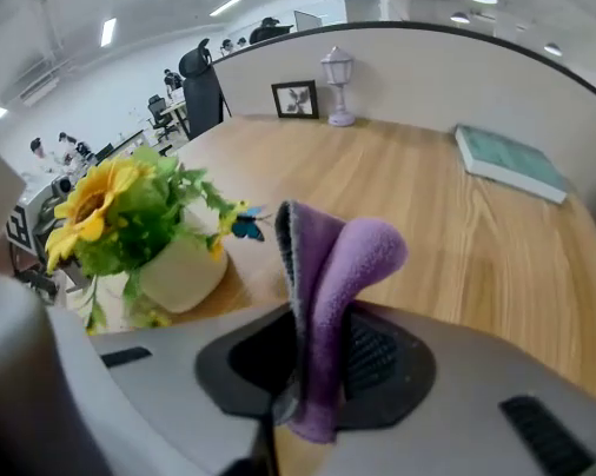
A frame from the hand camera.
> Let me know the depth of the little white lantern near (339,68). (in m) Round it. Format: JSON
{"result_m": 0.27}
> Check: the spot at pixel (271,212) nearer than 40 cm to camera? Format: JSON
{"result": true}
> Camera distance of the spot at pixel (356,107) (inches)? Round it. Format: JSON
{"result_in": 15}
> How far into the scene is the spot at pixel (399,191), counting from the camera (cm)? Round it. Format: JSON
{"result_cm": 23}
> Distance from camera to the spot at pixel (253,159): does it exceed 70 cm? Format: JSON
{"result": false}
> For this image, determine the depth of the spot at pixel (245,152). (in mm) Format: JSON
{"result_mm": 388}
